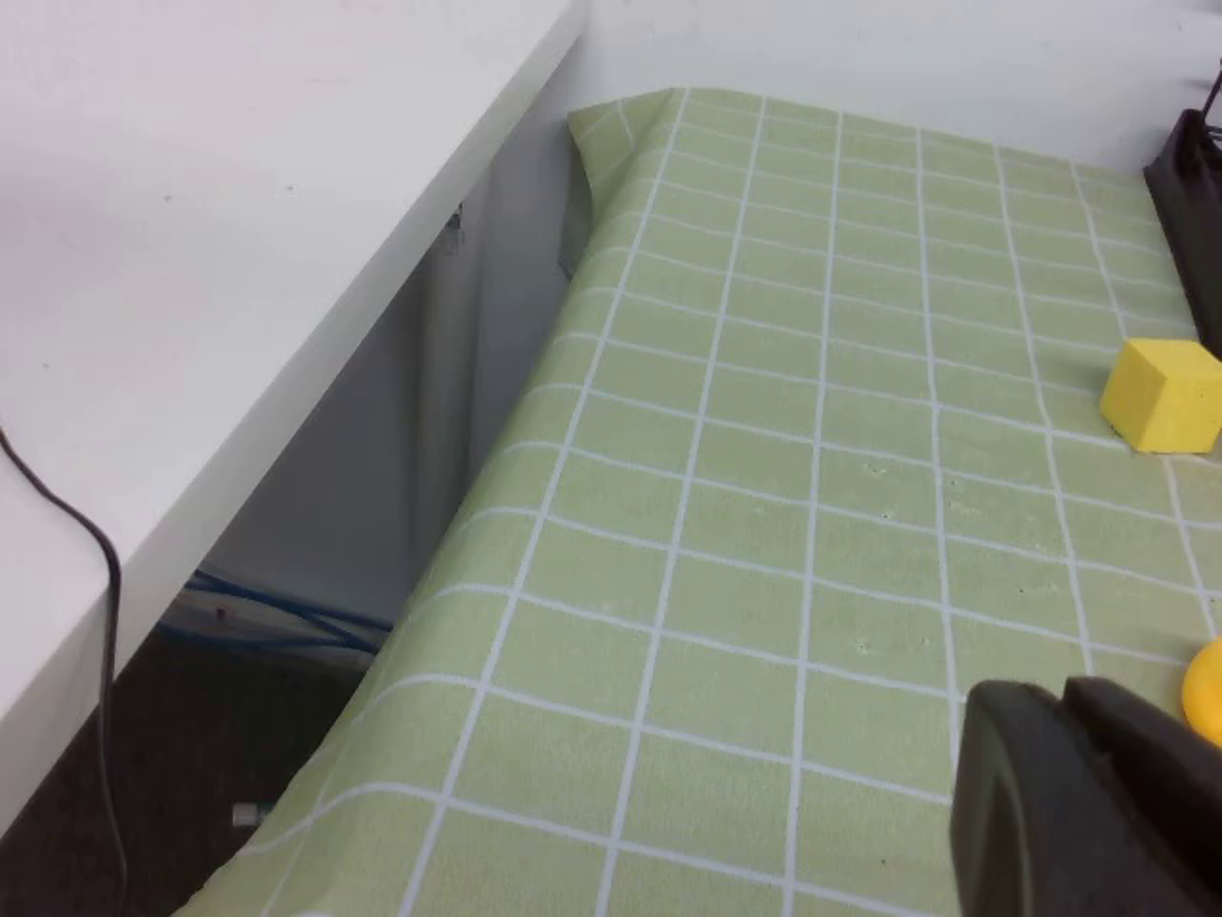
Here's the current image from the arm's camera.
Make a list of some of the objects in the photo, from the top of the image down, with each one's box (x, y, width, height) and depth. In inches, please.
yellow cube: [1100, 338, 122, 115]; 18.5 in
blue cable: [160, 569, 231, 86]; 45.5 in
yellow round object: [1182, 638, 40, 109]; 14.4 in

